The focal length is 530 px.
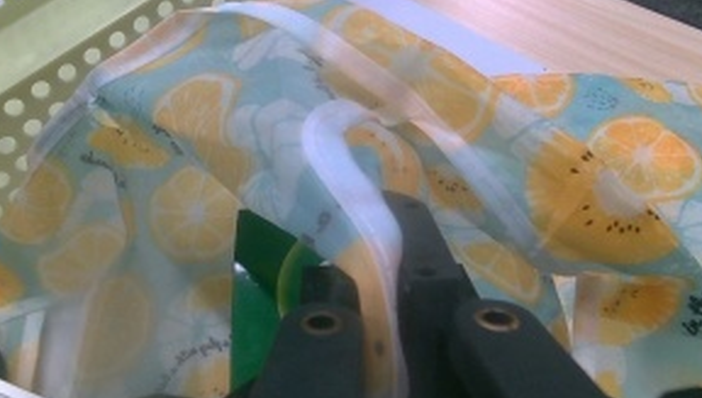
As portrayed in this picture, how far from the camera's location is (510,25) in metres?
0.356

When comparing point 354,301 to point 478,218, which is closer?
point 354,301

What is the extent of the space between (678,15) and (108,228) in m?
1.348

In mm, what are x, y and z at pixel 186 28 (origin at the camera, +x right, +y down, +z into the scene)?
(-47, -49, 150)

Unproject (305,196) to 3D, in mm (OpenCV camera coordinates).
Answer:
(-8, 0, 99)

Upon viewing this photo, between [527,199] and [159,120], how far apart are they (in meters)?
0.100

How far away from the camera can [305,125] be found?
10.9cm

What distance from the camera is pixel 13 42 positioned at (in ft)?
1.259

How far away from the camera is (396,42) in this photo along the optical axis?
0.510ft

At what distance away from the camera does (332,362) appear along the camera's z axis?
64 mm

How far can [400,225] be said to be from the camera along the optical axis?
94 millimetres

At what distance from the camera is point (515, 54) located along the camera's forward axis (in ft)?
1.056

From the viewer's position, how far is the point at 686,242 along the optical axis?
0.232 meters

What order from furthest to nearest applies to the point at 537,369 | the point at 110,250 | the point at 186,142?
1. the point at 110,250
2. the point at 186,142
3. the point at 537,369

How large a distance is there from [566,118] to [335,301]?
0.228 metres

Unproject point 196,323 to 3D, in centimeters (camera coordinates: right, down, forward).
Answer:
(-6.9, 5.6, 23.3)

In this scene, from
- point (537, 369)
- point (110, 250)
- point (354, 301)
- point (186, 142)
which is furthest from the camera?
point (110, 250)

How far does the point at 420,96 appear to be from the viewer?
0.497ft

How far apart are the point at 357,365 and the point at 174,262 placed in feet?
0.579

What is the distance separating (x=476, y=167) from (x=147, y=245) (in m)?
0.145

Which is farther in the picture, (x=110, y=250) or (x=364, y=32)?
(x=110, y=250)

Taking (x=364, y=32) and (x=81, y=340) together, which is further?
(x=81, y=340)

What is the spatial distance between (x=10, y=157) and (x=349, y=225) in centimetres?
24.3
